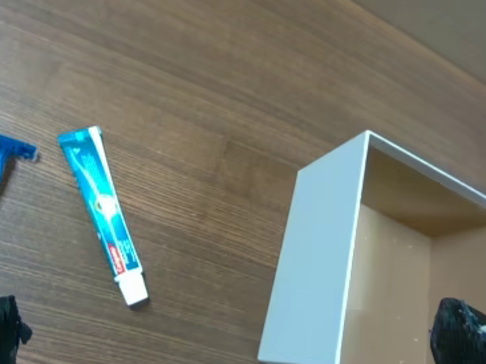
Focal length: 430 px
- Turning the photo 90 degrees so its left edge becomes the bottom, would the teal laminate toothpaste tube be above or below the gripper?
- below
- If the image gets a direction arrow showing which way the gripper must move to reach the teal laminate toothpaste tube, does it point left or right?
- left
